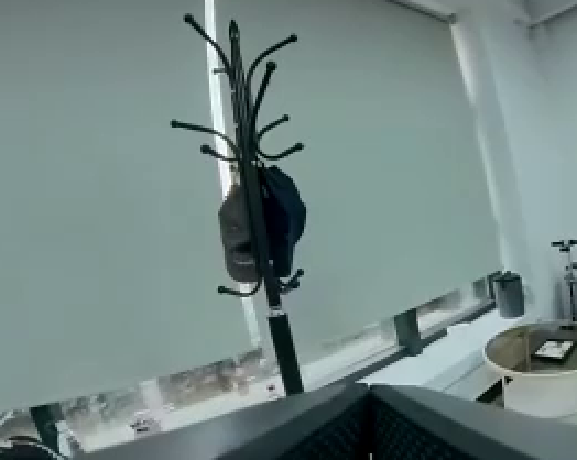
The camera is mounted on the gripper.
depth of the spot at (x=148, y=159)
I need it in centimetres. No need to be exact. 124 centimetres.
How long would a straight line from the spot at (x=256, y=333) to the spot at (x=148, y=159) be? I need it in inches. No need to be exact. 31 inches.
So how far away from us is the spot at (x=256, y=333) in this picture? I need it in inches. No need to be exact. 52 inches.
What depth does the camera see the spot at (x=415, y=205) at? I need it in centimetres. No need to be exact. 170 centimetres.
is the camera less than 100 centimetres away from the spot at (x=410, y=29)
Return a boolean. False
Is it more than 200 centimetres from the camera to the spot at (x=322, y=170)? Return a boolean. False
